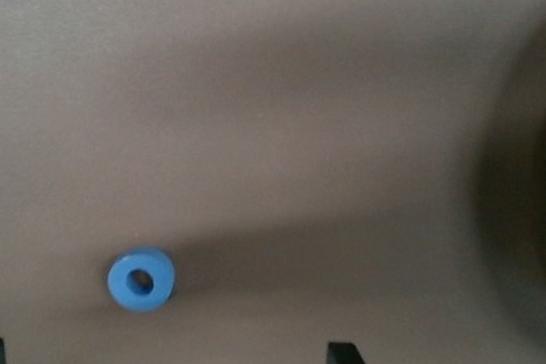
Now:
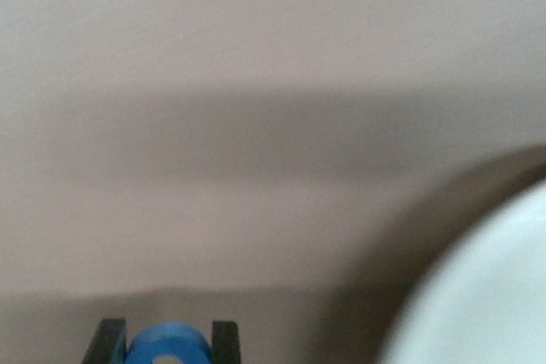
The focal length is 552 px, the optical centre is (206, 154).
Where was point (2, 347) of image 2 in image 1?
[194, 205]
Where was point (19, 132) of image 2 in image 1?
[176, 0]
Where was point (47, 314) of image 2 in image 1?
[230, 168]
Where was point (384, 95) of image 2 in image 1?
out of view
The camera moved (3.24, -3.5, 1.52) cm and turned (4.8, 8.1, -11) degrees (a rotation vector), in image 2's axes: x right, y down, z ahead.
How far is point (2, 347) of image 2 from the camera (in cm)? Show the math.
Same point in image 1: (194, 205)
Lens distortion: small
With the camera's turn undone = (194, 205) rotated by (-4.8, -8.1, 11) degrees = (101, 242)
Parallax in y = 242 - 347 = -105 px
Pixels from centre = 242 - 154 = 88 px
Depth = (focal length · move down - pixels from centre · move ahead) / parallax = (552 · (-3.5) - 88 · 1.52) / (-105) = (-1932 - 133.76) / (-105) = -2065.76 / (-105) = 19.7 cm
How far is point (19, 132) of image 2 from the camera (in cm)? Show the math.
Same point in image 1: (176, 0)
Lens distortion: small
With the camera's turn undone = (176, 0) rotated by (-4.8, -8.1, 11) degrees = (124, 37)
Parallax in x = 124 - 19 = 105 px
Pixels from centre = 124 - 206 = -82 px
Depth = (focal length · move right - pixels from centre · move ahead) / parallax = (552 · 3.24 - (-82) · 1.52) / 105 = (1788.48 - (-124.64)) / 105 = 1913.12 / 105 = 18.2 cm
